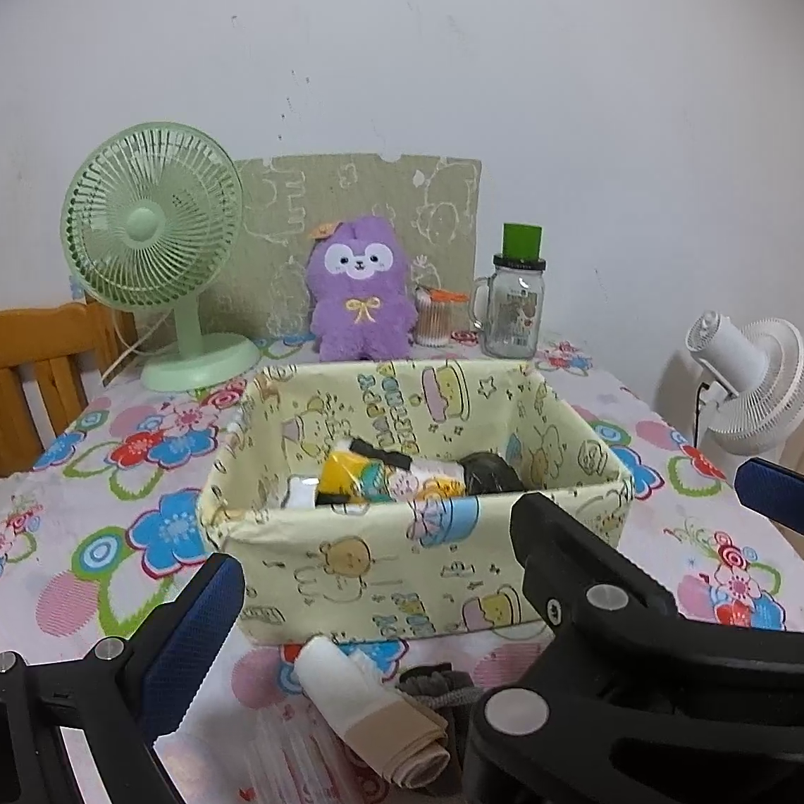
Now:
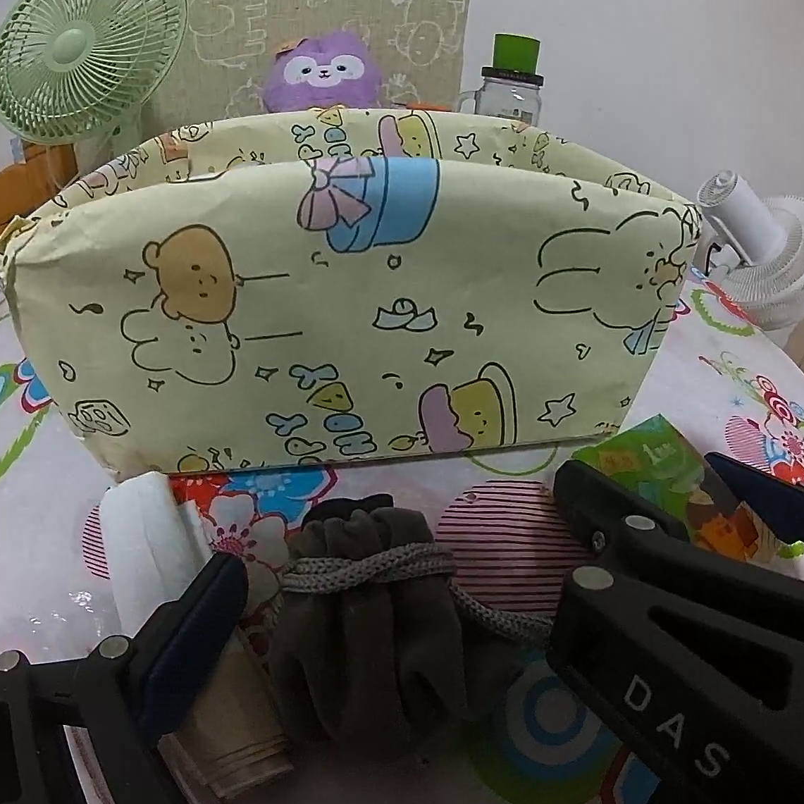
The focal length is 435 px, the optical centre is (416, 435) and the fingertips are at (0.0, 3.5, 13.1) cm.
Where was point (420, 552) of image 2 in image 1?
[470, 692]
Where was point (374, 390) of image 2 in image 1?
[438, 604]
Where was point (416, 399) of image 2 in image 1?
[461, 606]
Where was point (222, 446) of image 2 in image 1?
[340, 631]
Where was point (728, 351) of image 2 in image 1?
[692, 515]
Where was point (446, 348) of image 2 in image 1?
[479, 581]
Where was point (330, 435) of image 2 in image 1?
[409, 625]
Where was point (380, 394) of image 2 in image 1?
[441, 605]
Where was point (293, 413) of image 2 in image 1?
[389, 616]
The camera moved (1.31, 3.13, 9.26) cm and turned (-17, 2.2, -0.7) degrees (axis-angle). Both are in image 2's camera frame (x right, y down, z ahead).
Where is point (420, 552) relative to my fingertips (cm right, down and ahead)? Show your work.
Same point in image 1: (470, 692)
Lens distortion: too large to triangulate
Estimated depth ≈ 9.1 cm
Right of the camera = (x - centre x) * depth / focal length = (420 - 416) * 9.1 / 435 = 0.1 cm
Down from the camera = (y - centre y) * depth / focal length = (552 - 435) * 9.1 / 435 = 2.4 cm
Offset = (right, down, depth) - fingertips = (0.1, 2.4, 9.1) - (0.0, 3.5, 13.1) = (0.1, -1.1, -4.0) cm
Between the fingers? no
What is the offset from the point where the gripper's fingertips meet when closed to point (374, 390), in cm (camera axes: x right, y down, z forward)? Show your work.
Same point in image 1: (438, 604)
Lens distortion: too large to triangulate
Estimated depth ≈ 11.8 cm
Right of the camera = (x - centre x) * depth / focal length = (374 - 416) * 11.8 / 435 = -1.1 cm
Down from the camera = (y - centre y) * depth / focal length = (390 - 435) * 11.8 / 435 = -1.2 cm
Offset = (right, down, depth) - fingertips = (-1.1, -1.2, 11.8) - (0.0, 3.5, 13.1) = (-1.1, -4.7, -1.3) cm
Between the fingers? no
